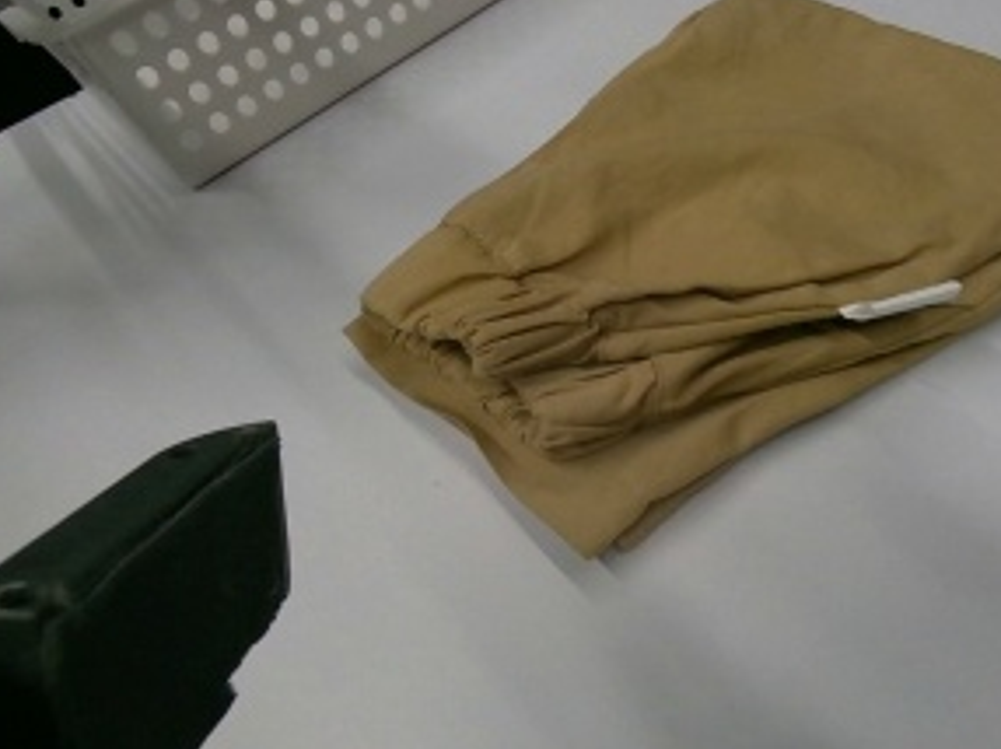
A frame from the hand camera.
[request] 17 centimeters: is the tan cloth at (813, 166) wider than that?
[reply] Yep
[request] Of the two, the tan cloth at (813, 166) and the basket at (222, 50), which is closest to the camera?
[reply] The tan cloth
